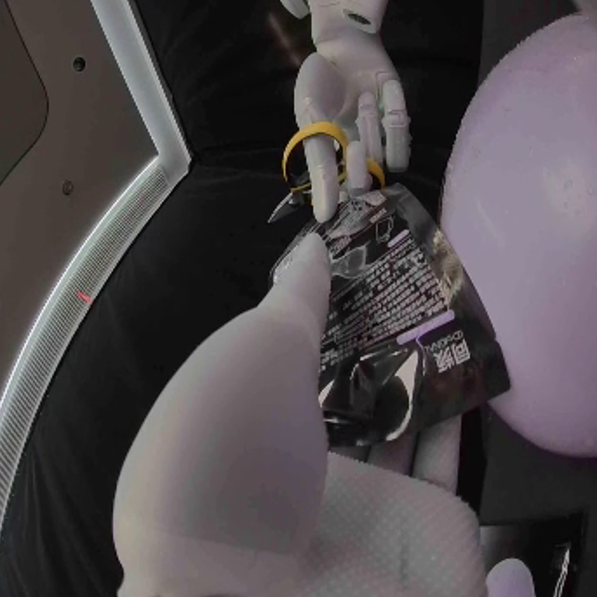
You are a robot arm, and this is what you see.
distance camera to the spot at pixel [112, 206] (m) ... 1.07
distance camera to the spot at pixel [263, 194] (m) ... 1.17
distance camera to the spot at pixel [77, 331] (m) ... 0.92
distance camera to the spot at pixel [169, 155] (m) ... 1.36
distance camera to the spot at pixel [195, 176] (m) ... 1.47
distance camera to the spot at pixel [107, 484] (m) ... 0.51
